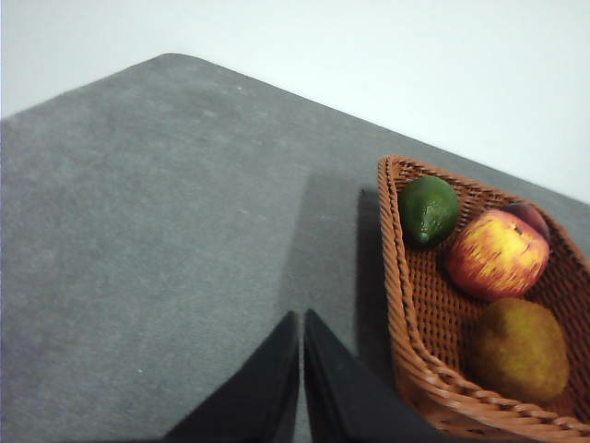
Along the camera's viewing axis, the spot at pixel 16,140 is 345 mm out.
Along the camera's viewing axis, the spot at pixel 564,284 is 365 mm out.
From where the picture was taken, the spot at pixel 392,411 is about 73 mm away.
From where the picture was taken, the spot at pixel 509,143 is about 720 mm away.
